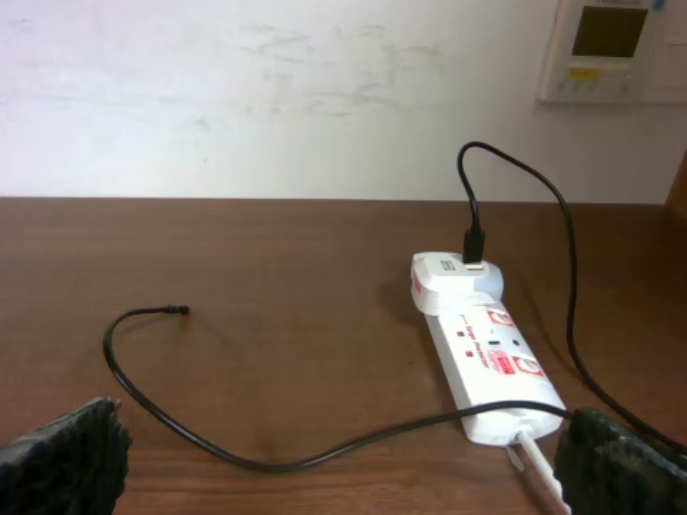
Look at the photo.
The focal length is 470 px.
Looking through the camera, the spot at pixel 550,130 is about 61 cm away.
The Euclidean distance from the spot at pixel 65,33 to the spot at pixel 388,63 measures 36 cm.
The straight-line distance between the spot at pixel 67,282 and the spot at pixel 650,328 is 53 cm.
The spot at pixel 65,33 is at a depth of 50 cm.
The spot at pixel 550,130 lies at a distance from the spot at pixel 521,57 of about 11 cm.
For the spot at pixel 521,57 versus the spot at pixel 650,328, the deeper object is the spot at pixel 521,57.
From the look of it, the spot at pixel 67,282 is 43 cm from the camera.
